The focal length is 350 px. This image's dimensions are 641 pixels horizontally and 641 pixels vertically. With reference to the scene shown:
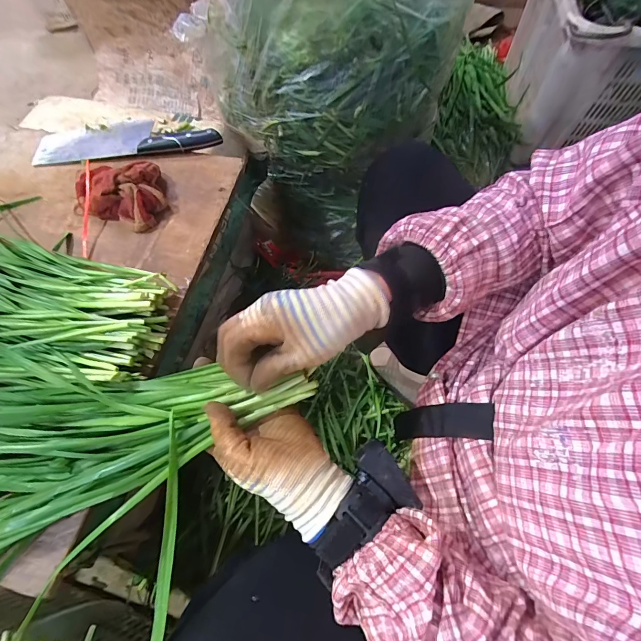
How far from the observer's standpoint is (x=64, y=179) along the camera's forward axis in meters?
0.495

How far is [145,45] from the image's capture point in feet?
3.560

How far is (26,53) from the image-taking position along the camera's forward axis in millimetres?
1314

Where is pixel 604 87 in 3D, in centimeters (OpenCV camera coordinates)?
(60.6, -50.3, 76.8)

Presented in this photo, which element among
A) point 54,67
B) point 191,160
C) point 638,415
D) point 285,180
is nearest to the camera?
point 638,415

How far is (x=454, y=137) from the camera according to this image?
1.008 metres

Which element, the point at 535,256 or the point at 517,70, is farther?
the point at 517,70

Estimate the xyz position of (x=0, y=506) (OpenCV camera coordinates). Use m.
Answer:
(-0.279, 0.161, 0.297)

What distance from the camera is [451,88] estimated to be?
3.510 feet

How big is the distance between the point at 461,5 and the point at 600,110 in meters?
0.481

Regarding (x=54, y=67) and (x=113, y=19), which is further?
(x=54, y=67)

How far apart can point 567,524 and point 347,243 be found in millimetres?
676

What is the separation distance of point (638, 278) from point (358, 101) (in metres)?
0.521

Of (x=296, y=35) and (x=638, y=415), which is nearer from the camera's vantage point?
(x=638, y=415)

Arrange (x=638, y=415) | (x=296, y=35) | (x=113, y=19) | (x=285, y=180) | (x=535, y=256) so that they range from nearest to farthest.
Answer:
1. (x=638, y=415)
2. (x=535, y=256)
3. (x=296, y=35)
4. (x=285, y=180)
5. (x=113, y=19)

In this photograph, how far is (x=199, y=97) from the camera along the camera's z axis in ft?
3.480

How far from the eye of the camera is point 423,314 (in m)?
0.354

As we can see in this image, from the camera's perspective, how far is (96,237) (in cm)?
44.4

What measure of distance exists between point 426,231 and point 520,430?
6.85 inches

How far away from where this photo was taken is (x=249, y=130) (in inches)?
26.29

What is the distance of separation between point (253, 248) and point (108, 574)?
702 millimetres

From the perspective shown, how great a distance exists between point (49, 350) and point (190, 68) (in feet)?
3.597

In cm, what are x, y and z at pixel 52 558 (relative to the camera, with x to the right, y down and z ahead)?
(-23.0, 20.3, 29.7)
